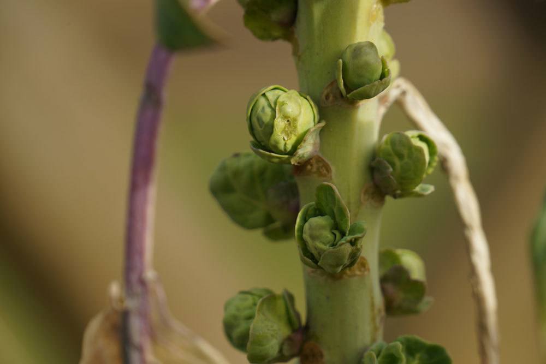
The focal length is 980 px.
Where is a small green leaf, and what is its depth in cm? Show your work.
Location: (256, 194)
Edge pixels: (218, 165), (295, 222)
Size in pixels = sqrt((295 - 218)**2 + (222 - 165)**2) = 96 px
Real size ~ 3.8 cm
Distance from the camera = focal length * real size / size in pixels = 980 * 3.8 / 96 = 38.8 cm
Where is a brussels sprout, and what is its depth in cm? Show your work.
Location: (328, 233)
Edge pixels: (320, 185), (335, 272)
Size in pixels = sqrt((335 - 320)**2 + (272 - 185)**2) = 88 px
Real size ~ 3.0 cm
Distance from the camera = focal length * real size / size in pixels = 980 * 3.0 / 88 = 33.4 cm
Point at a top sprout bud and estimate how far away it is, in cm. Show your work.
Location: (279, 120)
Edge pixels: (261, 156), (295, 90)
Size in pixels = sqrt((295 - 261)**2 + (156 - 90)**2) = 74 px
Real size ~ 2.5 cm
Distance from the camera = focal length * real size / size in pixels = 980 * 2.5 / 74 = 33.1 cm
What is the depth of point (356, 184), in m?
0.352
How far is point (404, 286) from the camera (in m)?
0.390
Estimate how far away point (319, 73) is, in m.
0.345
